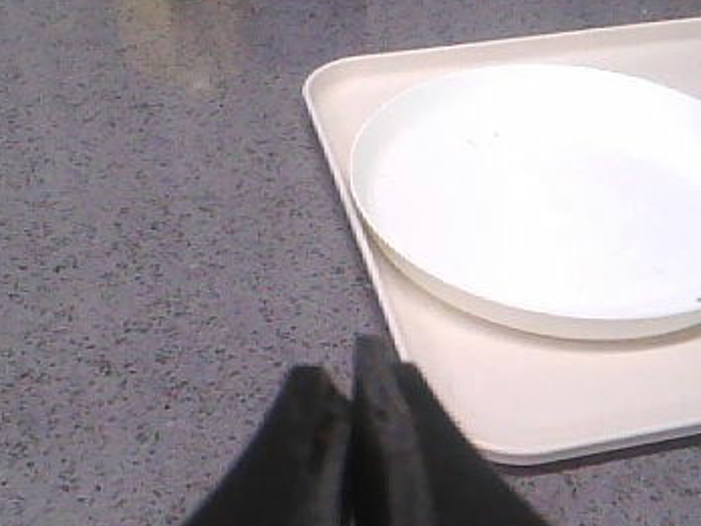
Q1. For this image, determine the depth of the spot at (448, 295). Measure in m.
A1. 0.374 m.

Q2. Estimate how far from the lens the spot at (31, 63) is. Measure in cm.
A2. 53.0 cm.

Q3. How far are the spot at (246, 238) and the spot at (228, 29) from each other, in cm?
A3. 19.6 cm.

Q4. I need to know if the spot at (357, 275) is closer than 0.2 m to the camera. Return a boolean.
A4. False

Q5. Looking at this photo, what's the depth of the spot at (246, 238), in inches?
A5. 16.3 in.

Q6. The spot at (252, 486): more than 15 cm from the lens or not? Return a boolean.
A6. False

